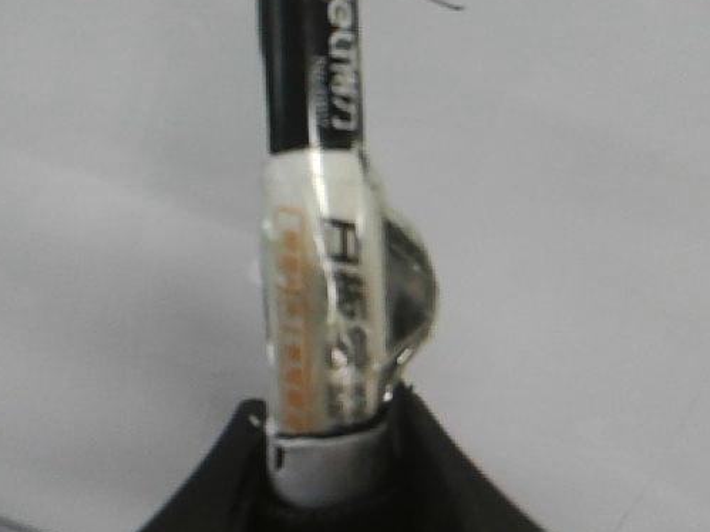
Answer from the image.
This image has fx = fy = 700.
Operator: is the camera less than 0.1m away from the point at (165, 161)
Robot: no
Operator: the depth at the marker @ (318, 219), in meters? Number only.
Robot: 0.093
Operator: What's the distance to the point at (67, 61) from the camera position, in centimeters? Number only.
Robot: 19.9
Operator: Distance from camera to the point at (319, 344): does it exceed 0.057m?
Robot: yes
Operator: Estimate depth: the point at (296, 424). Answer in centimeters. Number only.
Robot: 9.8
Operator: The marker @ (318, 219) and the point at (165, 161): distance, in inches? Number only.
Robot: 5.1
